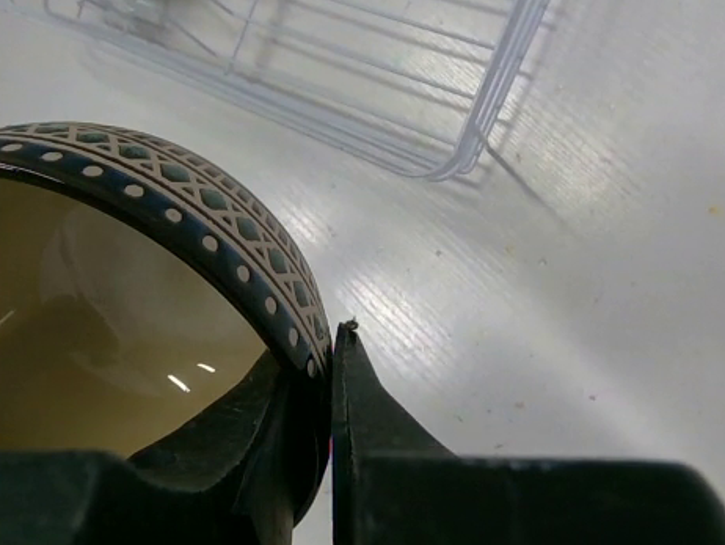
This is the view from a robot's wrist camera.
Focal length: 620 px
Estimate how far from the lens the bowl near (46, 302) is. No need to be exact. It's roughly 0.17 metres from the lens.
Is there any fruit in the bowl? No, none is visible.
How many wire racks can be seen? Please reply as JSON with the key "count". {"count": 1}
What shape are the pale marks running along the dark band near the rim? They are small round dots.
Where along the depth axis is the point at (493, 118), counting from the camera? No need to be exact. It's roughly 0.37 metres from the lens.
